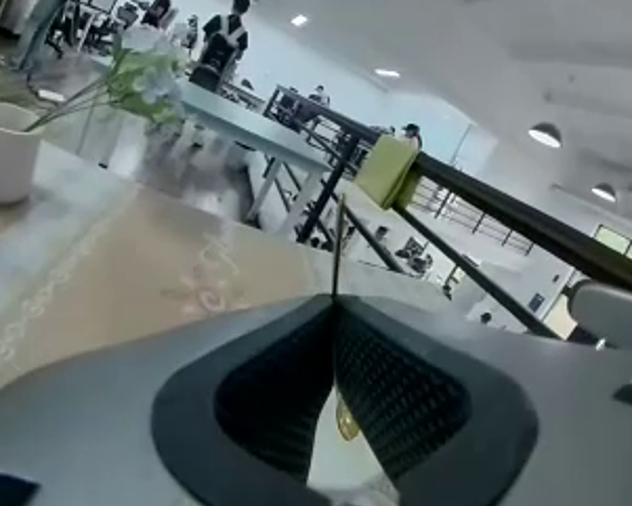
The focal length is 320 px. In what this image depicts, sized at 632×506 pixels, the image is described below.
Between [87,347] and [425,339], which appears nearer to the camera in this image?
[425,339]

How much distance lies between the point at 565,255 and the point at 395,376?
710mm

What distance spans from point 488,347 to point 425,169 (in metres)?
1.029

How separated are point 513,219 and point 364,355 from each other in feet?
2.578

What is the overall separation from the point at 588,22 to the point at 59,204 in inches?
170.20

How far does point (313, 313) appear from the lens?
0.105 meters

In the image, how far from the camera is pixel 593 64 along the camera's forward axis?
268.4cm

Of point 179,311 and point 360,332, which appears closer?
point 360,332

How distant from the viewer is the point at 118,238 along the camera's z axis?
340mm

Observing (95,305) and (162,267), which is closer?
(95,305)

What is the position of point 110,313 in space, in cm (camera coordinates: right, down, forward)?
(-17.9, 6.2, 26.2)

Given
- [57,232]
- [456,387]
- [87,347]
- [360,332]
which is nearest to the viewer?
[456,387]

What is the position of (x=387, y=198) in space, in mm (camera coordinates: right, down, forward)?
(252, -185, 1092)

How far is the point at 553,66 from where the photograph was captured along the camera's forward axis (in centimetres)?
325.1

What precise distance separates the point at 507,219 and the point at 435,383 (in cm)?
81.8

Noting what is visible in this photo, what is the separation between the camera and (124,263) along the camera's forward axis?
12.55 inches

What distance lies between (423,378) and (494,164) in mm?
5161

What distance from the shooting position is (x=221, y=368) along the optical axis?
7.4cm

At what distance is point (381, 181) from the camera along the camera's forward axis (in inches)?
44.46

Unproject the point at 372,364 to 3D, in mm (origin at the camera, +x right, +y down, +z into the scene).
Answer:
(16, 33, 96)

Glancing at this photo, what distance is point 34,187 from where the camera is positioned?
0.305 m

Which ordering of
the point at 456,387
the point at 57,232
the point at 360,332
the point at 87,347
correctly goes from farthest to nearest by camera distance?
the point at 57,232
the point at 87,347
the point at 360,332
the point at 456,387

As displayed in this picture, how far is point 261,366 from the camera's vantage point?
0.083 meters
